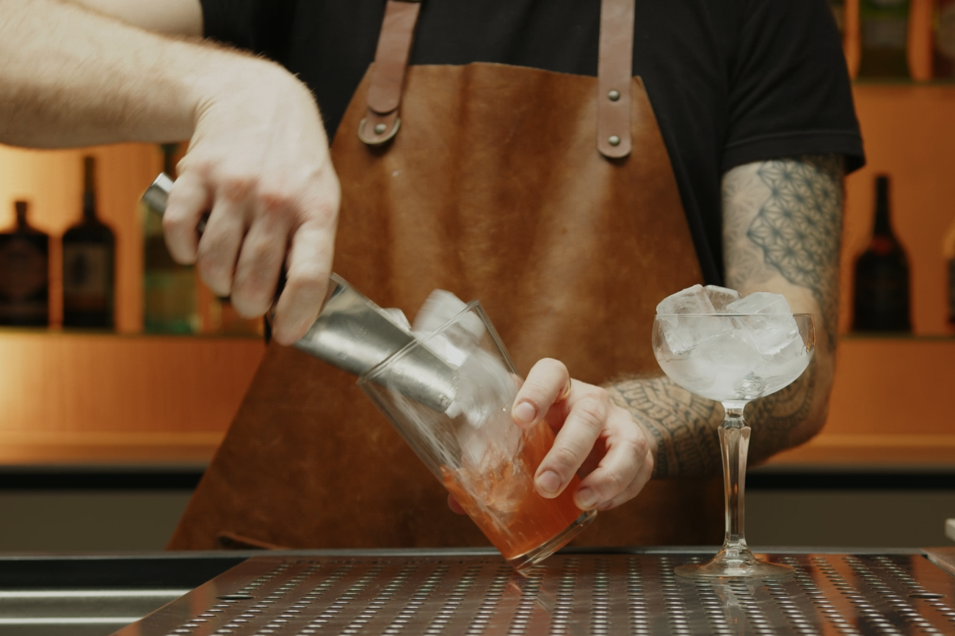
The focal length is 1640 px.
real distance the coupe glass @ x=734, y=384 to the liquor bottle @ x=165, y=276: 1.3 m.
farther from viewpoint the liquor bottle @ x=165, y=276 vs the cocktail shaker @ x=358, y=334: The liquor bottle.
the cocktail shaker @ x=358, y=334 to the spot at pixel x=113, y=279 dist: 1.3 m.
